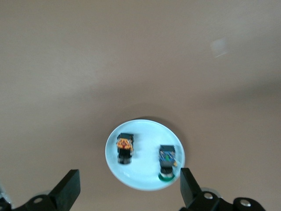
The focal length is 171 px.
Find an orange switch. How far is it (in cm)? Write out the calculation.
Position in the image: (125, 149)
Edges: (124, 133), (124, 163)
Size in pixels = 163 - 133 = 30 px
Physical size ≈ 7.2 cm
Distance from the camera = focal length × physical size / size in pixels = 171 × 7.2 / 30 = 41.0 cm
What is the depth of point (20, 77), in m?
0.418
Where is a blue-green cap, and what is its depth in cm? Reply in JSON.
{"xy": [167, 160], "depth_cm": 38.3}
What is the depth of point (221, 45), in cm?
33.0
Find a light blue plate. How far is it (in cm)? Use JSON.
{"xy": [145, 151], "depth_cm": 41.7}
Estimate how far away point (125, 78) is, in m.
0.378
